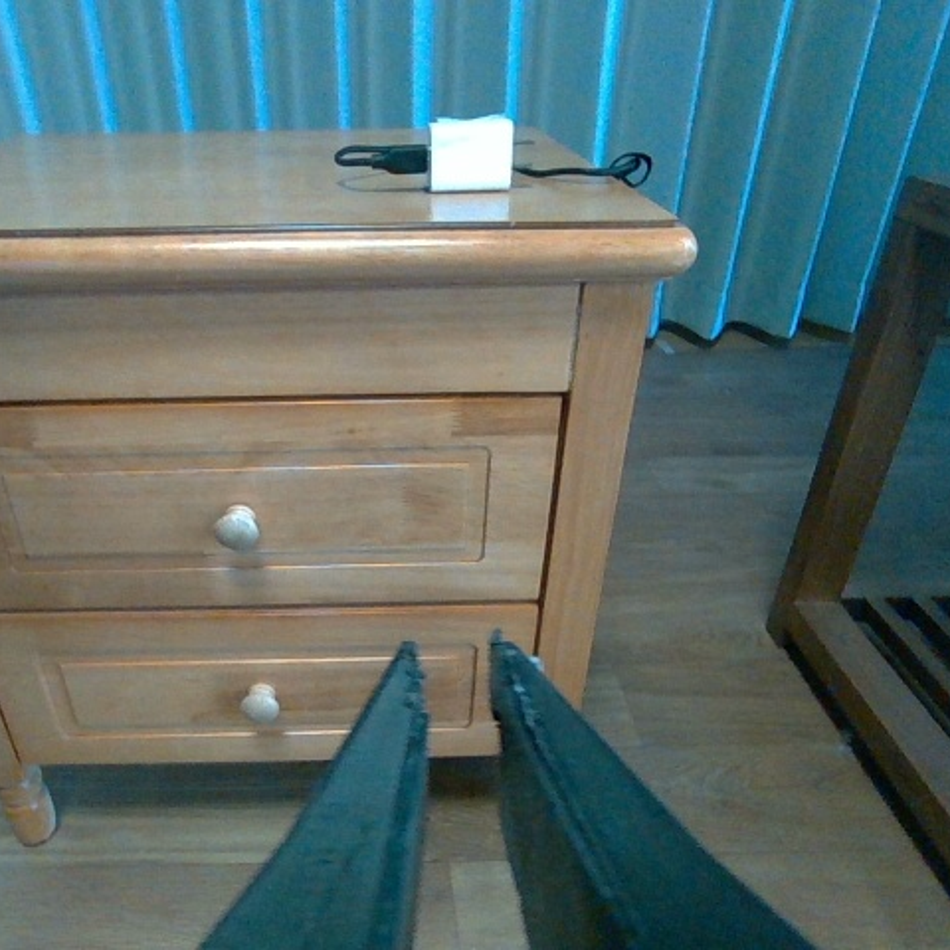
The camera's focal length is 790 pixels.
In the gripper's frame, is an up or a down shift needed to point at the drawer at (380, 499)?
down

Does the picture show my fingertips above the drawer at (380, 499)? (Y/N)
N

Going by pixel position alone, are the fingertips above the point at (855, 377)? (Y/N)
N

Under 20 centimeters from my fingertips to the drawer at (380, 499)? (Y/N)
N

